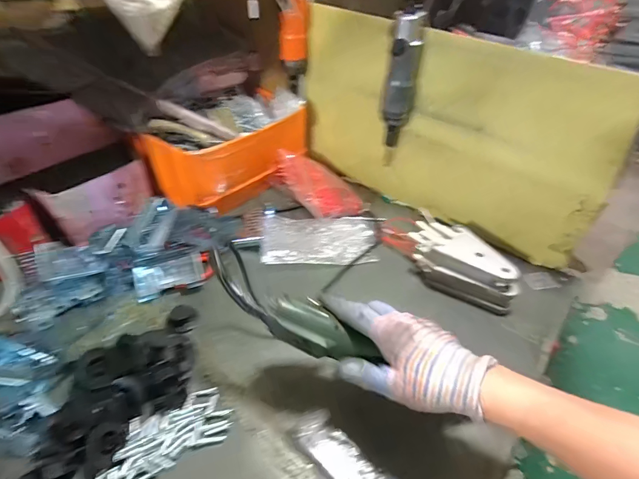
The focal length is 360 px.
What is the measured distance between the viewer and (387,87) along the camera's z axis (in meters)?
0.506

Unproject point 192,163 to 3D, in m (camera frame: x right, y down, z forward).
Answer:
(-0.185, -0.111, 0.531)

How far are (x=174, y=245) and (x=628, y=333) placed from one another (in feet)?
5.565

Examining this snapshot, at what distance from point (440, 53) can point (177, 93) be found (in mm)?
410

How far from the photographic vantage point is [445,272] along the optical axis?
488mm

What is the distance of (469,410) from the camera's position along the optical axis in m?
0.275

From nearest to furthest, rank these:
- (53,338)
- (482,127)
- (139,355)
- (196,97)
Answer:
(139,355) < (53,338) < (482,127) < (196,97)

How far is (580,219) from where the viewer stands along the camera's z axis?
476 mm

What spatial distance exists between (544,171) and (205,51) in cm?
56.8

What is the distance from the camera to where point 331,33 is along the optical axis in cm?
55.9

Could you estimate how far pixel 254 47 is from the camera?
64.8 centimetres

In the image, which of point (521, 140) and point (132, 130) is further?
point (132, 130)

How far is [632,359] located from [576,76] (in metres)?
1.429

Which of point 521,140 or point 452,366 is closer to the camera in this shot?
point 452,366

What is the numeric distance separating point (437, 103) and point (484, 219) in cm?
19.2

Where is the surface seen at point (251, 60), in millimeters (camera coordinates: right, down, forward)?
(-123, -324, 658)

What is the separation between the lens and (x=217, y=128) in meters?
0.575

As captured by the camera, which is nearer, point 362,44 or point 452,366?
point 452,366

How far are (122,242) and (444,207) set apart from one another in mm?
477

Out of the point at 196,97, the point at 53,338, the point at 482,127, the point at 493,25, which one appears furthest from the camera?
the point at 493,25

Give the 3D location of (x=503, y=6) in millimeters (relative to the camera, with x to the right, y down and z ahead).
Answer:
(506, -641, 1002)

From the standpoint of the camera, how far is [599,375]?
1.304 m

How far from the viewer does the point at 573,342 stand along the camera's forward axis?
4.499 ft
